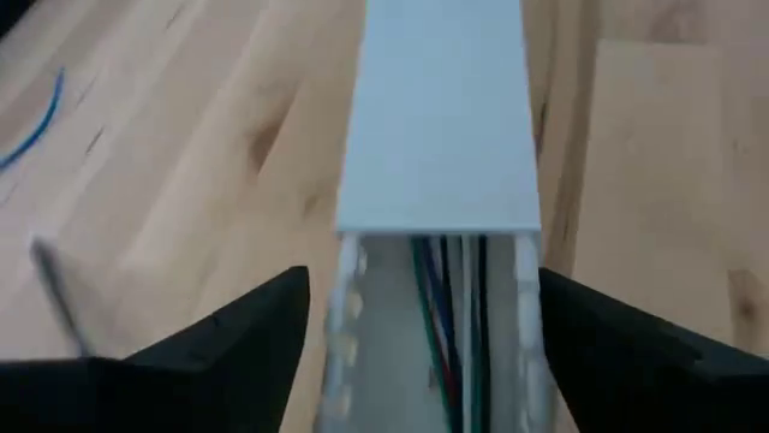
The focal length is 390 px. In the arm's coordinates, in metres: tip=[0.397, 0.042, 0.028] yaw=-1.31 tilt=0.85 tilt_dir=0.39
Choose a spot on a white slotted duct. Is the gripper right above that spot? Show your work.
White slotted duct: at (435, 181)
Going straight down, the gripper lands at: (428, 312)
Error right in the image ≈ 0.005 m
Error up in the image ≈ 0.022 m
Image right, in the arm's axes = (cos(yaw), sin(yaw)) = (cos(-1.31), sin(-1.31)) = (0.258, -0.966)
Image up, in the arm's axes = (-sin(yaw), cos(yaw)) = (0.966, 0.258)
Move = error right * image right + error up * image up = 0.005 * (0.258, -0.966) + 0.022 * (0.966, 0.258) = (0.023, 0.001) m
Target = tip + move = (0.397, 0.042) + (0.023, 0.001) = (0.420, 0.043) m
Length of the move = sqrt(0.023^2 + 0.001^2) = 0.023 m
Lined up (within 0.02 m)? 0.023 >= 0.02, so no
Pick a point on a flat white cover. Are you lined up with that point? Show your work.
Flat white cover: at (439, 120)
Going straight down, the gripper lands at: (428, 312)
Error right in the image ≈ 0.007 m
Error up in the image ≈ 0.042 m
Image right, in the arm's axes = (cos(yaw), sin(yaw)) = (cos(-1.31), sin(-1.31)) = (0.258, -0.966)
Image up, in the arm's axes = (-sin(yaw), cos(yaw)) = (0.966, 0.258)
Move = error right * image right + error up * image up = 0.007 * (0.258, -0.966) + 0.042 * (0.966, 0.258) = (0.042, 0.004) m
Target = tip + move = (0.397, 0.042) + (0.042, 0.004) = (0.439, 0.046) m
Length of the move = sqrt(0.042^2 + 0.004^2) = 0.042 m
Lined up (within 0.02 m)? 0.042 >= 0.02, so no
